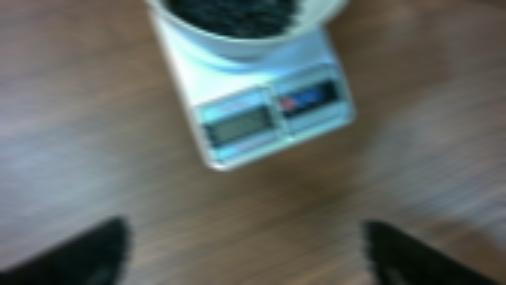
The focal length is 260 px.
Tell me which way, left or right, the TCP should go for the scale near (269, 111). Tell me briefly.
From the hand's current position, the scale near (269, 111) is to the right.
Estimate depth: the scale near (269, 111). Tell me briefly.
The depth of the scale near (269, 111) is 24.3cm.
